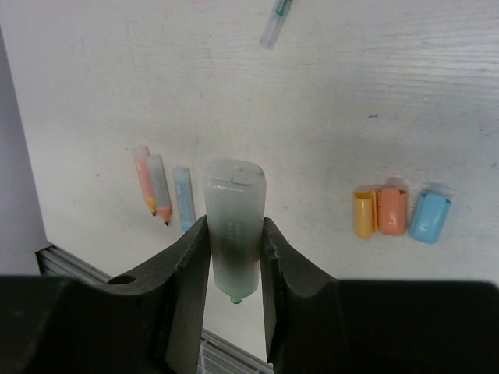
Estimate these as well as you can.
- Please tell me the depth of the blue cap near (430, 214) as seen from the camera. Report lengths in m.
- 0.244 m.
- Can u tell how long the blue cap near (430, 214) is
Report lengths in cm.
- 4.1 cm.
